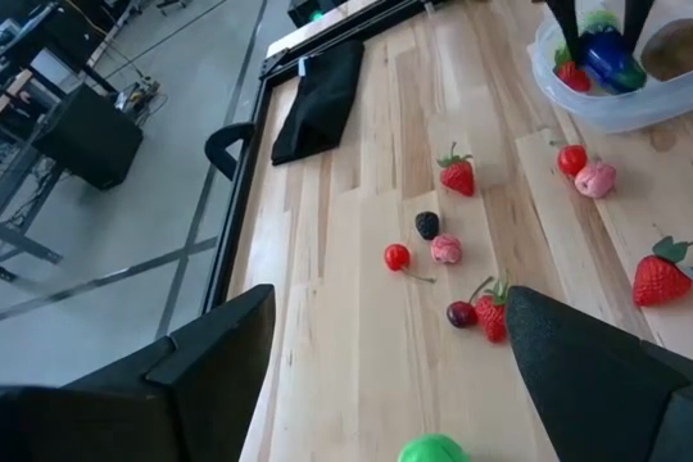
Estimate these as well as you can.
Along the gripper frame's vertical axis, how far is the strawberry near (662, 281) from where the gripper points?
6.3 centimeters down.

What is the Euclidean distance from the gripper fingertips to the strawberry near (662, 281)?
Roughly 24.0 centimeters.

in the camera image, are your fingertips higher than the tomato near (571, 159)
No.

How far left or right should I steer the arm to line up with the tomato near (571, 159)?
16.8 centimeters right.

